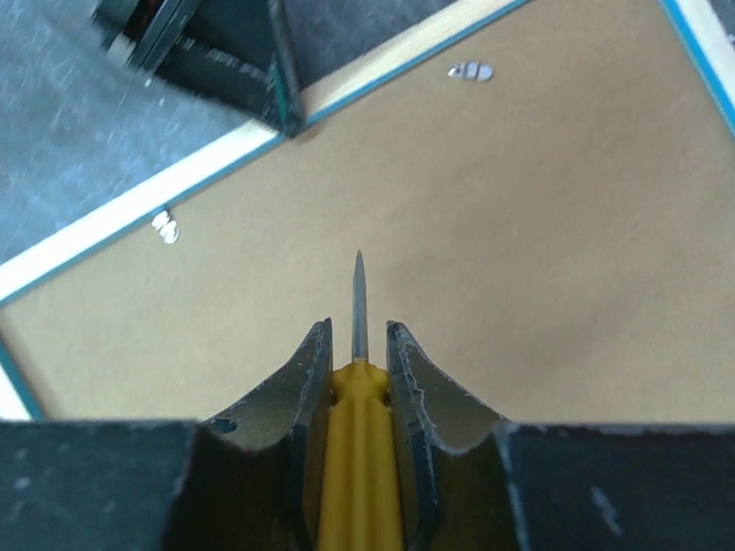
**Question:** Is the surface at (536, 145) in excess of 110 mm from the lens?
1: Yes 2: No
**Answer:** 1: Yes

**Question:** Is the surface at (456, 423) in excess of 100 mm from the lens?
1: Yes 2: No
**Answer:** 2: No

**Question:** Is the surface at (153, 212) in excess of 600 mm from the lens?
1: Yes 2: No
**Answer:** 2: No

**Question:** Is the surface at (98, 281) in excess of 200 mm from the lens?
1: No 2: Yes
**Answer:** 2: Yes

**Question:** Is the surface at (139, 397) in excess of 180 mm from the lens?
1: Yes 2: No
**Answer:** 1: Yes

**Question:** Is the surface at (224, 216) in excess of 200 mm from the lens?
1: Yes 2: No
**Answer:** 1: Yes

